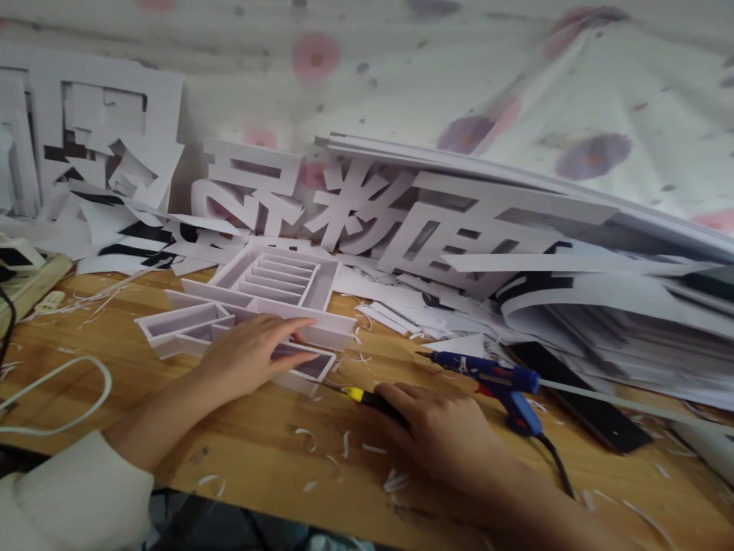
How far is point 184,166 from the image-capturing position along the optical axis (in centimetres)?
52.1

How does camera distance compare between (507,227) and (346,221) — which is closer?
(507,227)

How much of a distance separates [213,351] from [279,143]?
1.737 ft

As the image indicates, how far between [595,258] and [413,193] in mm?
321

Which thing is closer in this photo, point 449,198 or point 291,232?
point 449,198

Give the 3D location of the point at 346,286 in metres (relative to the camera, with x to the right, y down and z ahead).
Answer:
(-0.043, 0.029, 0.486)

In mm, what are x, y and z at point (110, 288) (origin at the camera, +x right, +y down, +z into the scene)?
(-398, 29, 286)

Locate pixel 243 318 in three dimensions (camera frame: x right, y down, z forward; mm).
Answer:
(-150, 71, 269)

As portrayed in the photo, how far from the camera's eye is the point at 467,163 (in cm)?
48.4

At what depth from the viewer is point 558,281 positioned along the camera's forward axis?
450mm

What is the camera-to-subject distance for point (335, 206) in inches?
20.20

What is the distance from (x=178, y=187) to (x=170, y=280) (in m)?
0.404

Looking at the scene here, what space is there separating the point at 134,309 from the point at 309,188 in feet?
1.531

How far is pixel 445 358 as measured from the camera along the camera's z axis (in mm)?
353

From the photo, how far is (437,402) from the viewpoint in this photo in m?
0.234

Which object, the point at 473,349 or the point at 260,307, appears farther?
the point at 473,349

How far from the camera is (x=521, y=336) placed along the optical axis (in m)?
0.493

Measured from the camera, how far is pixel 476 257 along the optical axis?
0.448 m

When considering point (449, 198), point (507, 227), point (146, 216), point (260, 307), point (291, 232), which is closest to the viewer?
point (260, 307)

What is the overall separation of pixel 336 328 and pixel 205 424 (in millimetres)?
193

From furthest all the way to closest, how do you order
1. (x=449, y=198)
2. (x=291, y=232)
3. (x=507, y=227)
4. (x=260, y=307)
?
1. (x=291, y=232)
2. (x=449, y=198)
3. (x=507, y=227)
4. (x=260, y=307)

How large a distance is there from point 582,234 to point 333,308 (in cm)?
63.8

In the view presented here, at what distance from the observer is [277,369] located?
0.219 metres
